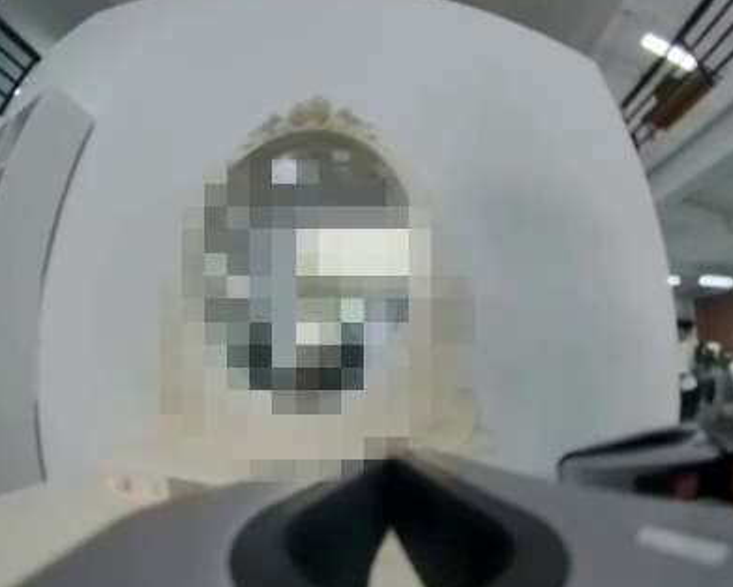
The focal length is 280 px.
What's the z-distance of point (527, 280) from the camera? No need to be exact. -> 511 mm
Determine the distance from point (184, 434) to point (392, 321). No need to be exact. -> 468 mm
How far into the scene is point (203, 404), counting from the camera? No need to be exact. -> 482 mm
